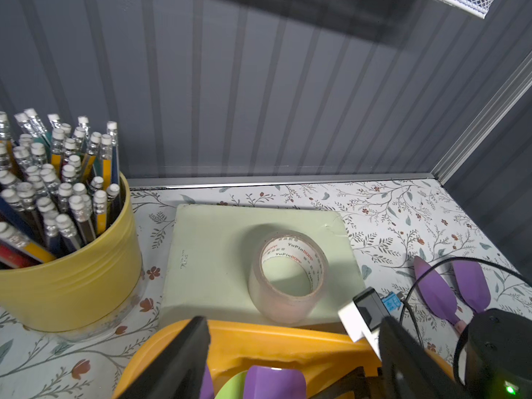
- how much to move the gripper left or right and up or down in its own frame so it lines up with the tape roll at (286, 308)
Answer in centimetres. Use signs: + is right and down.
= [-0.6, 15.1]
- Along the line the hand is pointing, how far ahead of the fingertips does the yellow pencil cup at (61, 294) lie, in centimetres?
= 7.3
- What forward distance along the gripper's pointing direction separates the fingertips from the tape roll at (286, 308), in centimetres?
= 12.8
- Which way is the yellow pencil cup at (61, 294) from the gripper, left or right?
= left
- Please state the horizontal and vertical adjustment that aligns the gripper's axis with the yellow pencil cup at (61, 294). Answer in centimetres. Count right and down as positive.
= [-17.8, 6.7]
